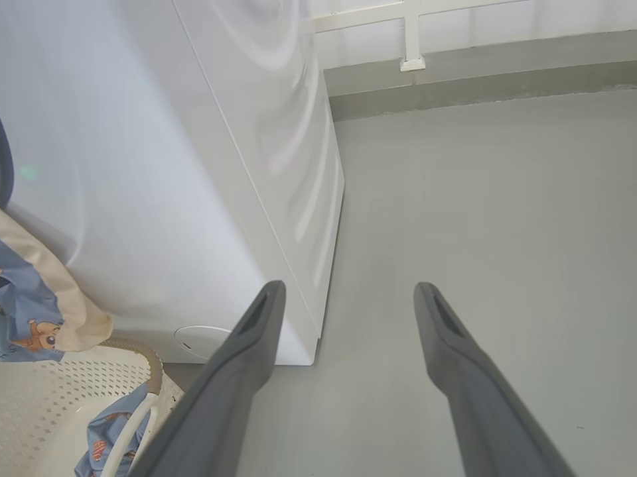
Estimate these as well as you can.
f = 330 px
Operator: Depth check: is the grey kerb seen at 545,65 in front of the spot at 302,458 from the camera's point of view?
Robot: No.
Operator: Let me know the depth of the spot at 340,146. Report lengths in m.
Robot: ~0.890 m.
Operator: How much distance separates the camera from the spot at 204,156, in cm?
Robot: ~22.6 cm.
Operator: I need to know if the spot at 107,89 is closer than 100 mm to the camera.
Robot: No.
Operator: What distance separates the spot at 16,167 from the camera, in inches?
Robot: ~10.8 in.
